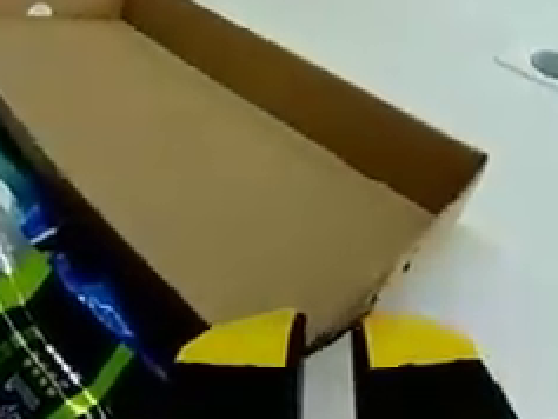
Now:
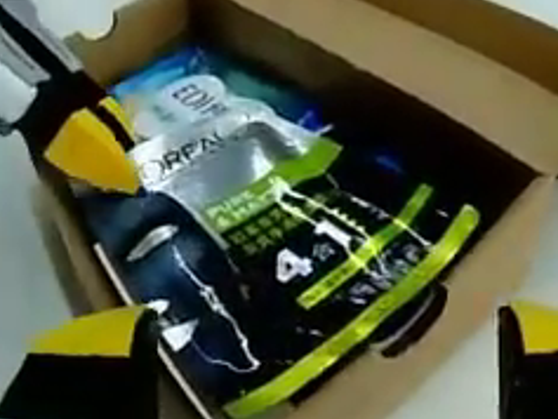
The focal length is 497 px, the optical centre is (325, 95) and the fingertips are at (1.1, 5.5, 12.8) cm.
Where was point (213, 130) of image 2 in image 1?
out of view
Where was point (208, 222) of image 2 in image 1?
out of view
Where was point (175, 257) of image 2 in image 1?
out of view
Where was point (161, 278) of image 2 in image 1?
out of view
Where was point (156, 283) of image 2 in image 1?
out of view
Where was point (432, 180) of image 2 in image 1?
[133, 339]
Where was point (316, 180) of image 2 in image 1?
[16, 314]
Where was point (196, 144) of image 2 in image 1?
out of view
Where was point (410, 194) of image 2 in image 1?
[107, 355]
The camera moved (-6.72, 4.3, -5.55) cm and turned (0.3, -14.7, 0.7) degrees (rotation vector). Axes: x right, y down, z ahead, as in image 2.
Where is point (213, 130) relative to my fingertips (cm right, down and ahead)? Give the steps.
In image 1: out of view, so can't triangulate
Depth by eye: about 26.8 cm
Right of the camera: about -6.2 cm
Down from the camera: about 2.0 cm
From the fingertips = (right, down, depth) - fingertips = (-6.2, 2.0, 26.8) - (1.1, 5.5, 12.8) = (-7.3, -3.5, 14.0) cm
Between the fingers? no
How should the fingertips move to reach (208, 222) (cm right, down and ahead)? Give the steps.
In image 1: out of view, so can't triangulate
Depth by eye: about 20.2 cm
Right of the camera: about -5.0 cm
Down from the camera: about 5.4 cm
From the fingertips = (right, down, depth) - fingertips = (-5.0, 5.4, 20.2) - (1.1, 5.5, 12.8) = (-6.1, -0.1, 7.4) cm
Between the fingers? no
